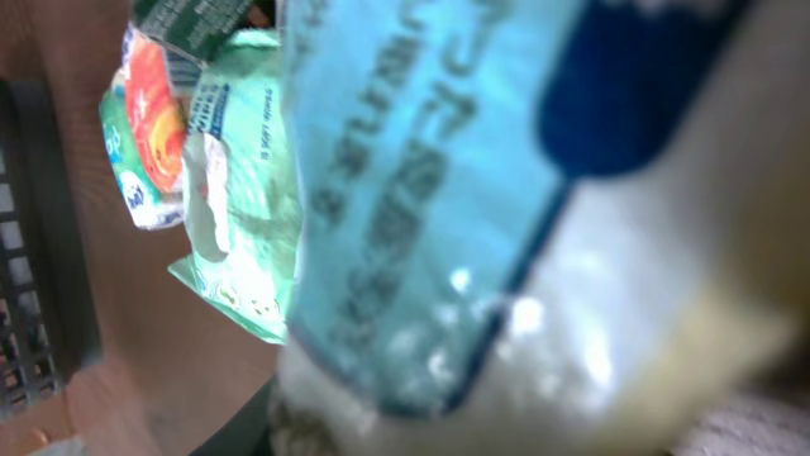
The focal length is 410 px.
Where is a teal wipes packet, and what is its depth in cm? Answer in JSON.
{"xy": [241, 184], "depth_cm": 13.3}
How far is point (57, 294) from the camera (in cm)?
42.4
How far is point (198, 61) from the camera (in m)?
0.14
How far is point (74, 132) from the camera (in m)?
0.37
